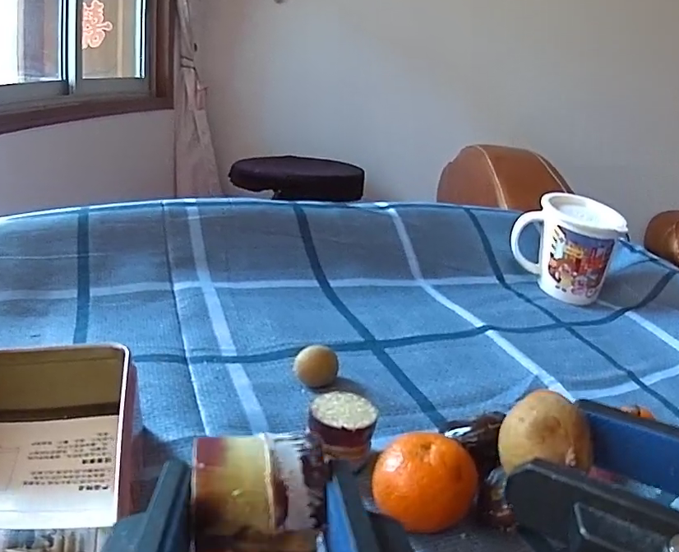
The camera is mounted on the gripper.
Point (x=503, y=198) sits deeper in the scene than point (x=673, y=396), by 1.06 m.
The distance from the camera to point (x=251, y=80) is 2.49 m.
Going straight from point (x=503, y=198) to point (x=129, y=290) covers 1.23 m.
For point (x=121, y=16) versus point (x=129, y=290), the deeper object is point (x=121, y=16).
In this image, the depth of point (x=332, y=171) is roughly 2.20 m.
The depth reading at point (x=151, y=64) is 2.12 m.
